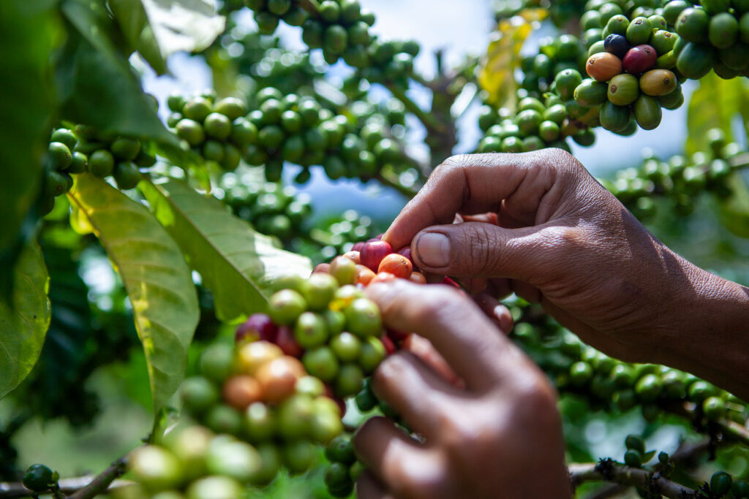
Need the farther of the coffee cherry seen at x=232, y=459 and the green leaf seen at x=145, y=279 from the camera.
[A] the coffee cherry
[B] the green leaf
B

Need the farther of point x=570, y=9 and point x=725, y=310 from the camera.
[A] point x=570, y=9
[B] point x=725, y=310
A

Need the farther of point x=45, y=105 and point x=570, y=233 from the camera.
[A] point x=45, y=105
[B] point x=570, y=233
B

